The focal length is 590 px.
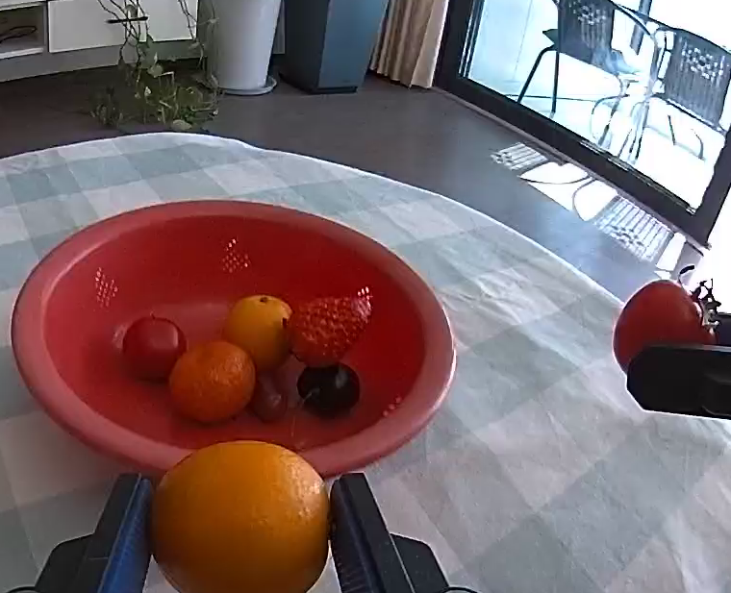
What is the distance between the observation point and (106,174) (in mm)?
453

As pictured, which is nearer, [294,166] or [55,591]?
[55,591]

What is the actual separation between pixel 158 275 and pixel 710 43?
2410 mm

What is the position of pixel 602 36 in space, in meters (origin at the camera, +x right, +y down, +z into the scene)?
(1.088, -1.132, 2.295)

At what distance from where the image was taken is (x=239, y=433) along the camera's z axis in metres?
0.27

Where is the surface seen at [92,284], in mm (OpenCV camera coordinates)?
(-137, -7, 279)

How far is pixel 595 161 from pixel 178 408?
92.35 inches

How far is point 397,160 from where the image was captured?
1.89 metres

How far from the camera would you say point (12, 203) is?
1.288 feet

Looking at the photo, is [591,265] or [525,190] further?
[525,190]

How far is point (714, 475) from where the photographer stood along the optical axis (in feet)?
1.05

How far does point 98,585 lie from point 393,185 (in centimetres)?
49.4

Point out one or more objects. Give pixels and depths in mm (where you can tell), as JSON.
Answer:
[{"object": "red bowl", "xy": [66, 341]}, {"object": "strawberry", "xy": [328, 327], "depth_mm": 269}, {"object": "orange", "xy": [241, 529], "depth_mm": 99}]

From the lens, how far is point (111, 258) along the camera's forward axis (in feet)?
0.95

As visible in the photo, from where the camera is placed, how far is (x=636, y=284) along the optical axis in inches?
62.46

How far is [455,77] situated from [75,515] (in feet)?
9.18

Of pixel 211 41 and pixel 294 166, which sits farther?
pixel 211 41

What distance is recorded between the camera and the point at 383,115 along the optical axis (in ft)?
7.29
